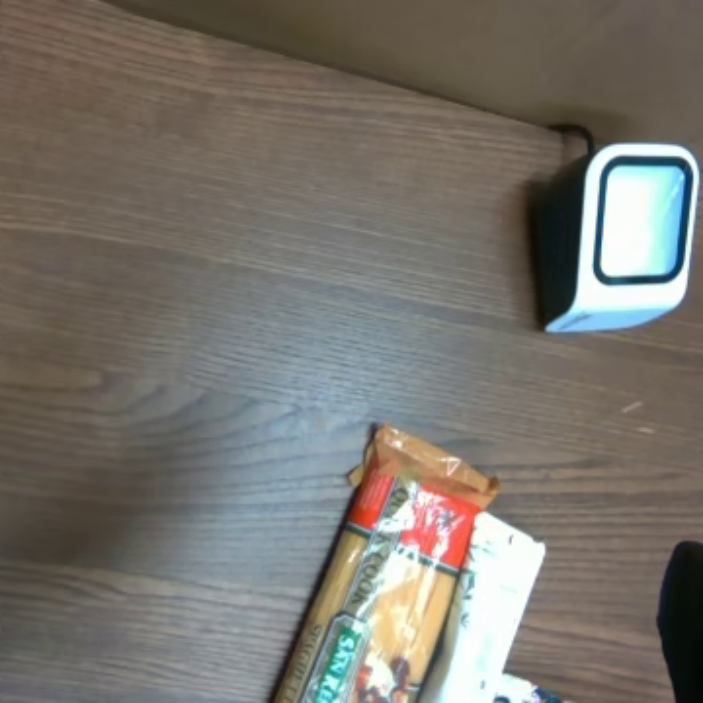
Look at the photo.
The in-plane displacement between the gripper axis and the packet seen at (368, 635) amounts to 3.2 cm right and 26.4 cm down.
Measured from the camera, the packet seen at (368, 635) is 40.1 cm away.
